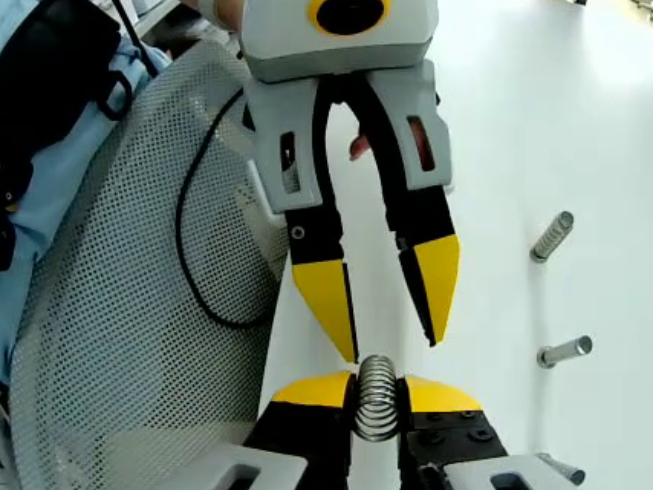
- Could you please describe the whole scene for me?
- Two grey, black and yellow grippers face each other above a white table, and the nearer one holds a coiled metal spring. Metal pegs stand on the right side of the table, one of them with a spring around it. On the left are a grey perforated surface with a black cable across it and some light blue fabric.
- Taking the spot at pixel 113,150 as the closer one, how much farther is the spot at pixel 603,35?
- 5.5 inches
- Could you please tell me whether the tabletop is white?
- Yes, the tabletop is white.
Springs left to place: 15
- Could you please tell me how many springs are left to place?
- 15 springs
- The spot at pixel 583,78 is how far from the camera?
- 11.3 inches
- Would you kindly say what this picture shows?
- The picture shows two grippers with yellow-tipped jaws over a white table, with a metal spring held between the jaws of the nearer one.
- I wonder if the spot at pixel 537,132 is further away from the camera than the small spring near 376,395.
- Yes
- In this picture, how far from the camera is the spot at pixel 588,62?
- 11.8 inches
